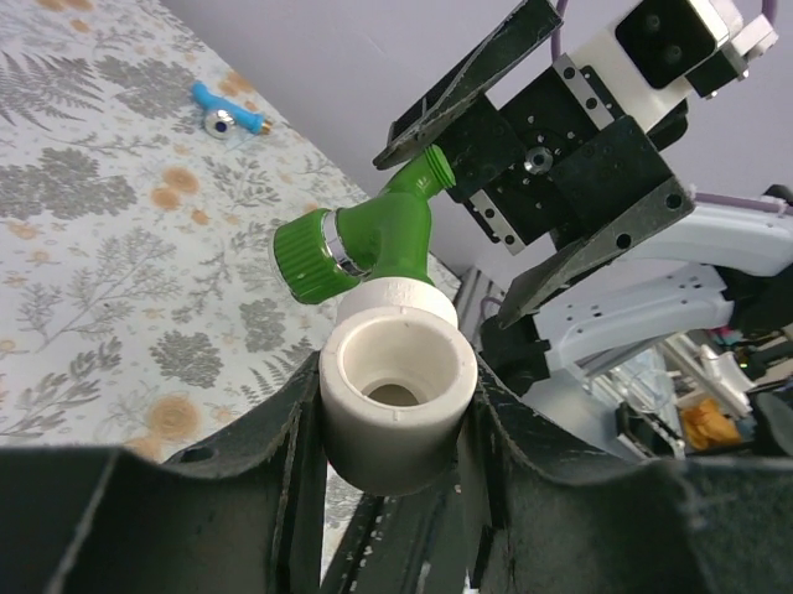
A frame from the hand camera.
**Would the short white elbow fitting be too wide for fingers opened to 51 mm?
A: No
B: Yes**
A

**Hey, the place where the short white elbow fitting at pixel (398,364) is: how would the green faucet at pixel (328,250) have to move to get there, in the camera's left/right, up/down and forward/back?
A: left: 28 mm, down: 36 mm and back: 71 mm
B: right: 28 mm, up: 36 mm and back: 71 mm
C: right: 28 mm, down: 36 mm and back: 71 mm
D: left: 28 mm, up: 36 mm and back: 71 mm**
C

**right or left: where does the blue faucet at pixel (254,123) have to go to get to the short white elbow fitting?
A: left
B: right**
B

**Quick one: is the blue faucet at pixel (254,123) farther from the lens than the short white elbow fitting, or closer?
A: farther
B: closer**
A

